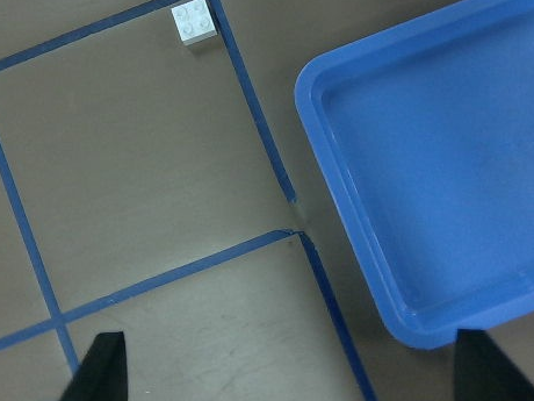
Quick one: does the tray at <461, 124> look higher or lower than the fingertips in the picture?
Higher
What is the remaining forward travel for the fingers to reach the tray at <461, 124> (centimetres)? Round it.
Approx. 32 centimetres
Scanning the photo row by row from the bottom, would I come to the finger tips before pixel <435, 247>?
Yes
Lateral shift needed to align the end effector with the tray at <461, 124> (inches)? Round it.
7 inches to the right
